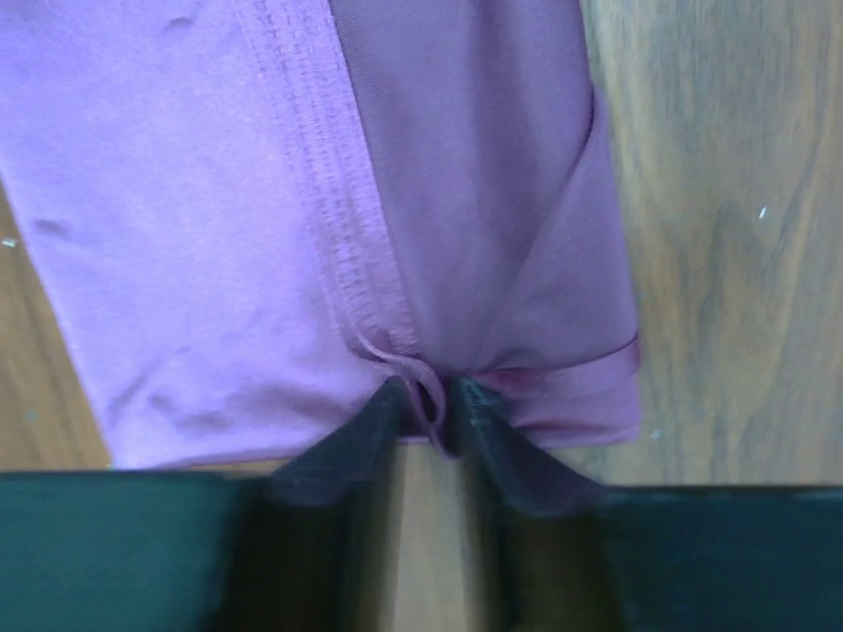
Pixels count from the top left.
Q1. Is the cloth at pixel (x=285, y=204) still farther away than 6 centimeters along the line the tool tip is pointing?
A: No
B: Yes
A1. A: No

Q2. how far sideways is the cloth at pixel (x=285, y=204) from the tool tip
A: left: 4.0 centimeters
B: right: 4.0 centimeters
A2. A: left: 4.0 centimeters

